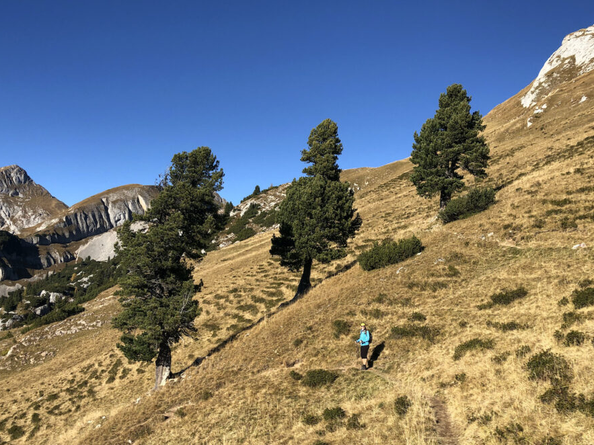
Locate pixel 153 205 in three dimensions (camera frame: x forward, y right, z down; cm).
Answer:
(2162, -1036, -124)

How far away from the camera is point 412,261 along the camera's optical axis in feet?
79.1

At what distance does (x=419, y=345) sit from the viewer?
1400 cm

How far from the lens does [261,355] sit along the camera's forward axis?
18.8 meters

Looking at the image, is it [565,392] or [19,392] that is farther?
[19,392]

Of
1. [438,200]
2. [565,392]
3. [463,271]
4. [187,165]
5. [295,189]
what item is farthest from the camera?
[438,200]

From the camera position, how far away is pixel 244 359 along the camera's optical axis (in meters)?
19.3

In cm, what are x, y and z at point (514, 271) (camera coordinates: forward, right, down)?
(1668, 1326, 301)

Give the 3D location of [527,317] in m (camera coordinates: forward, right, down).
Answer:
(12.44, 10.50, 4.33)

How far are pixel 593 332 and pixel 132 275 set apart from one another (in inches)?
974

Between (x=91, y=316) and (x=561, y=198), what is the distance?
218 ft

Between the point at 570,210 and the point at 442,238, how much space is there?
31.0 feet

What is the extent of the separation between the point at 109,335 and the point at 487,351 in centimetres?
4431

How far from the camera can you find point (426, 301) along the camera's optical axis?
58.0ft

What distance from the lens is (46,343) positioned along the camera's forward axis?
4704 cm

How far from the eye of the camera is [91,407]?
2475cm

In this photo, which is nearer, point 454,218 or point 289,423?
point 289,423

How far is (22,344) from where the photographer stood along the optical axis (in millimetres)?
48748

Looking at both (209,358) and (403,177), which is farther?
(403,177)

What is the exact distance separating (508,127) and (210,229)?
87.6m

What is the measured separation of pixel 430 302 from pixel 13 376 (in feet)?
166

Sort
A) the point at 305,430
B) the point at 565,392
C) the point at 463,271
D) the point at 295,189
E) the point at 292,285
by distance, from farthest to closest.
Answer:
the point at 292,285 > the point at 295,189 > the point at 463,271 > the point at 305,430 > the point at 565,392

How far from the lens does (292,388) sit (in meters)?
14.1
